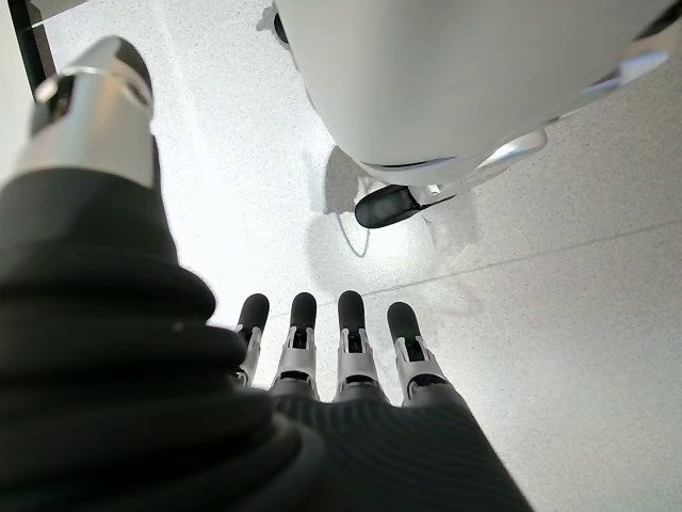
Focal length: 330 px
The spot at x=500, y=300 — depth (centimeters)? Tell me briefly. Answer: From the lens, the spot at x=500, y=300 is about 60.2 cm away.
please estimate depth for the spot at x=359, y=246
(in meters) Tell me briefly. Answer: The camera is separated from the spot at x=359, y=246 by 0.619 m.
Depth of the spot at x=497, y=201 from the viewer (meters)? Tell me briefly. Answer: The distance between the lens and the spot at x=497, y=201 is 0.587 m.
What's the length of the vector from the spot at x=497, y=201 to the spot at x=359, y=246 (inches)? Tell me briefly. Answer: As the crow flies, the spot at x=497, y=201 to the spot at x=359, y=246 is 9.8 in.
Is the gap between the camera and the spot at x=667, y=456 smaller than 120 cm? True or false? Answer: True
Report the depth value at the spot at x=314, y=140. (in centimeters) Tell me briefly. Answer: In this image, the depth of the spot at x=314, y=140 is roughly 61.4 cm.
